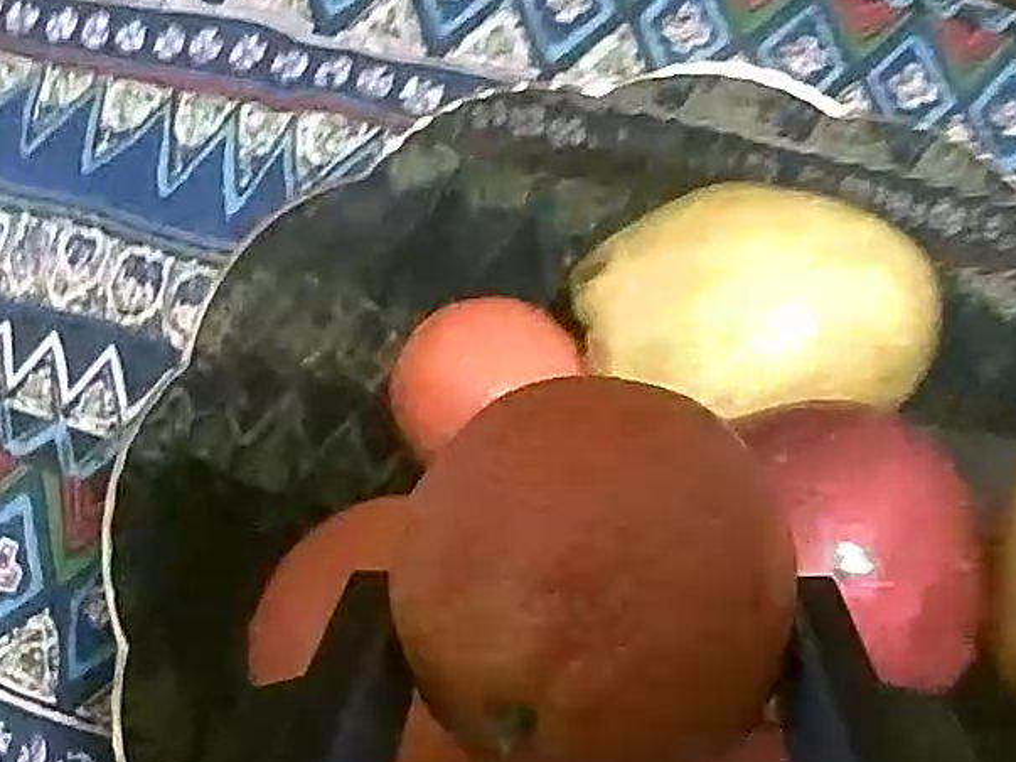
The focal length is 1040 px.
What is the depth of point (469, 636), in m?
0.094
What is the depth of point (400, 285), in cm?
24.6
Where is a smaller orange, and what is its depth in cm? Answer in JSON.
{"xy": [592, 577], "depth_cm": 9.3}
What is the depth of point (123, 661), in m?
0.174
